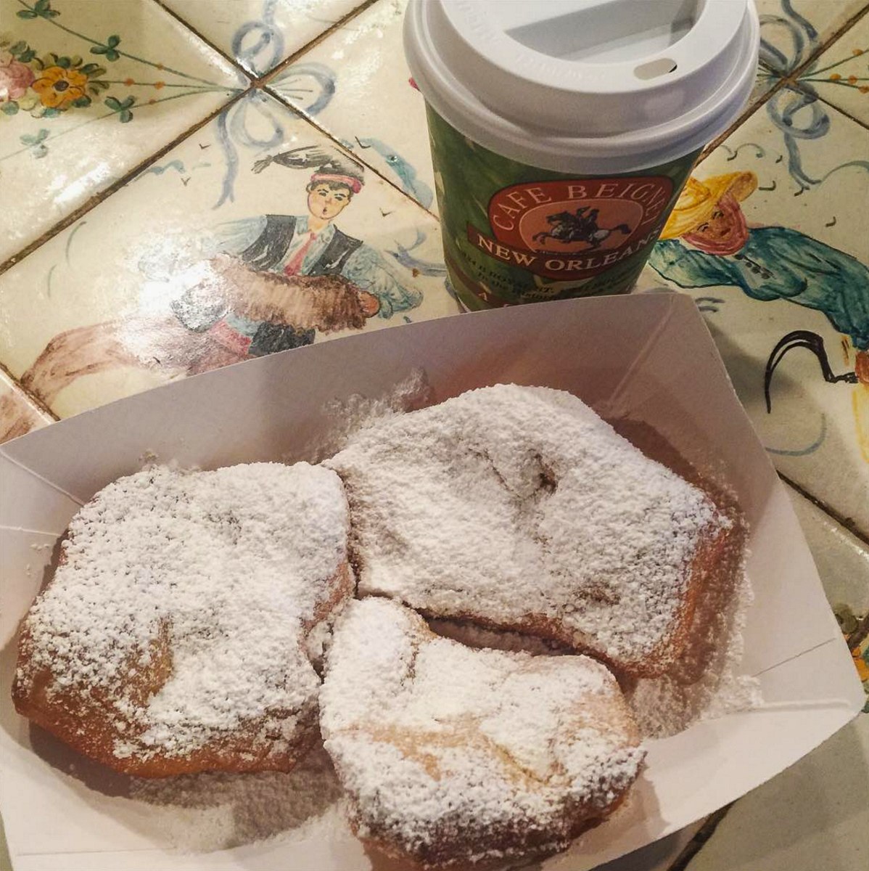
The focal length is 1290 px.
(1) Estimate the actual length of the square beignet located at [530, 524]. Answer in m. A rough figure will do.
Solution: 0.09 m
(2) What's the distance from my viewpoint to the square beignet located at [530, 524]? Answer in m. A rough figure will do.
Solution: 0.30 m
